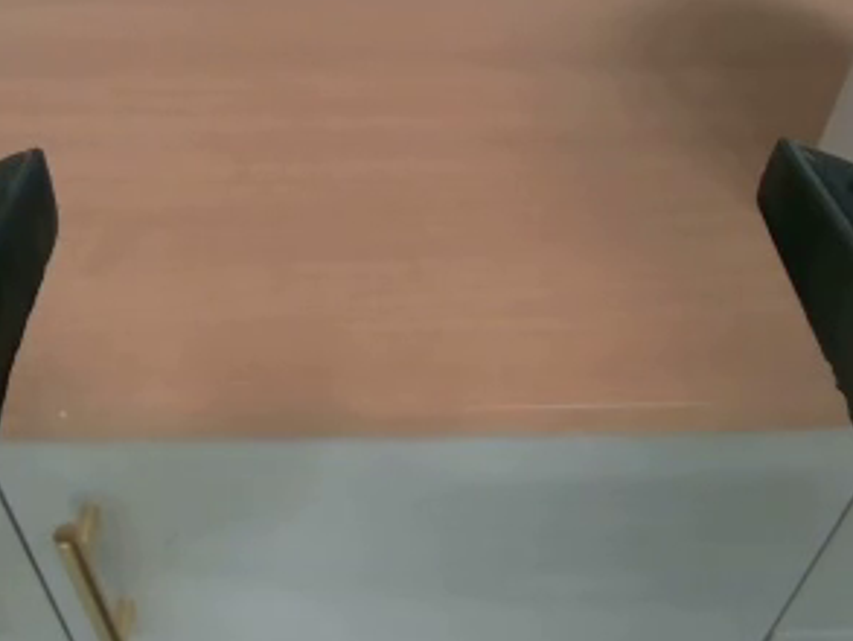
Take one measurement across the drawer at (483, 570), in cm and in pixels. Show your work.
Real span ≈ 40.1 cm
Edges: (43, 577), (803, 566)
Span in pixels = sqrt((803 - 43)^2 + (577 - 566)^2) = 760 px
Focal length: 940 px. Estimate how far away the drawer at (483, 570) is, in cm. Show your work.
Depth = focal length * real span / span in pixels = 940 * 40.1 / 760 = 49.6 cm
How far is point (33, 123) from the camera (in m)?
0.512
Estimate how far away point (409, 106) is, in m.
0.522
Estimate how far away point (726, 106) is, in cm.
52.1
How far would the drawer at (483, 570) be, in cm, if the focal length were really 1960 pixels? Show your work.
Depth = focal length * real span / span in pixels = 1960 * 40.1 / 760 = 103.4 cm
